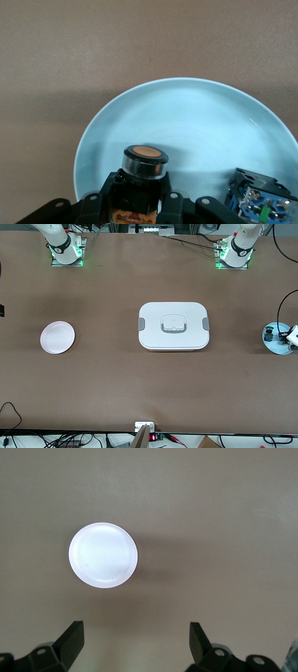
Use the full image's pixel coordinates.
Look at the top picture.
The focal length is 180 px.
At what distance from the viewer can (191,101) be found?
0.14 meters

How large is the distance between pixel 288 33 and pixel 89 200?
175 millimetres

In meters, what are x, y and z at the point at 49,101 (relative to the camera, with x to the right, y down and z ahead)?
(-0.096, -0.012, 0.171)

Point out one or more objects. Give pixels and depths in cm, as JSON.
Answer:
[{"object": "light blue plate", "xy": [196, 121], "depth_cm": 14.5}, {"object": "orange switch", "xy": [141, 175], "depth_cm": 12.6}]

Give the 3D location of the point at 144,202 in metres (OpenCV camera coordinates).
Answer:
(-0.004, 0.062, 0.125)

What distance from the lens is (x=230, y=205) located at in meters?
0.14

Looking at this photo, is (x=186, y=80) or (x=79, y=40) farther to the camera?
(x=79, y=40)

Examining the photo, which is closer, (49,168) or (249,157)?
(249,157)

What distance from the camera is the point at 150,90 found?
5.51 inches

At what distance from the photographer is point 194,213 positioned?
10.6 centimetres

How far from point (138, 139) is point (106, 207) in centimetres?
5.8

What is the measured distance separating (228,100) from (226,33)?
1.94 inches

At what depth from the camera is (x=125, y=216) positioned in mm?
127

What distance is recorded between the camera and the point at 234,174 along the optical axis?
5.78 inches

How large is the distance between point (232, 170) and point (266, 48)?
0.10 metres

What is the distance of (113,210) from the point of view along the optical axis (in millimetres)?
129

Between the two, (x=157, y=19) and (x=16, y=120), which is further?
(x=16, y=120)

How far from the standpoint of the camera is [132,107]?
0.493ft
